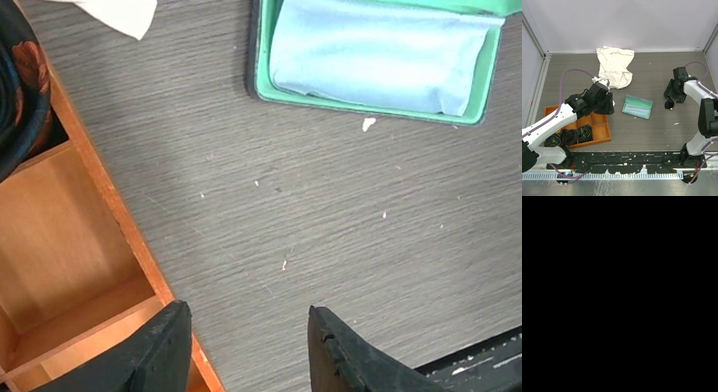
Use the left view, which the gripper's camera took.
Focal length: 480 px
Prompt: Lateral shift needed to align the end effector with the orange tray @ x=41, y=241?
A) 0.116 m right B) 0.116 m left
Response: B) 0.116 m left

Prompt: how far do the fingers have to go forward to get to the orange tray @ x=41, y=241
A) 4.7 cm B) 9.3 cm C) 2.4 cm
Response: B) 9.3 cm

